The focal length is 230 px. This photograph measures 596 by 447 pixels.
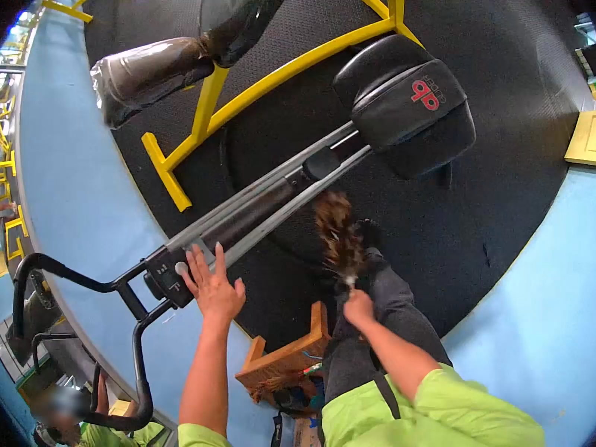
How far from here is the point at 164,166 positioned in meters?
0.894

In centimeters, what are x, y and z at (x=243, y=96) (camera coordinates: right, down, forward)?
(-21.8, -49.5, 78.4)

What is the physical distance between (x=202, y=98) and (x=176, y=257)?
0.540m

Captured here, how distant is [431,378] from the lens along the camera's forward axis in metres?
0.243

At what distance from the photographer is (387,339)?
1.297 feet

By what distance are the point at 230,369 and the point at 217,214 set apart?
743 millimetres

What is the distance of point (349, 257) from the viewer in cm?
62.4

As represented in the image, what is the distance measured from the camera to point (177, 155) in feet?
2.915

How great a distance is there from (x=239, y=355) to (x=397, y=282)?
789 mm

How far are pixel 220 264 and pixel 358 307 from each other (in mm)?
334

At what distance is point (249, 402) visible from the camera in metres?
0.798

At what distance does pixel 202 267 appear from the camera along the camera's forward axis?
1.377ft

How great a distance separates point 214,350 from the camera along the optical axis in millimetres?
320

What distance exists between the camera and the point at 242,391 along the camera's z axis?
0.808m

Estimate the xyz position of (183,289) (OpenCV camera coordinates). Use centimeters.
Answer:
(-24.3, 13.8, 42.7)

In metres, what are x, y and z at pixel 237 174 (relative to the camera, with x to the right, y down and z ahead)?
(-0.565, -0.456, 2.060)
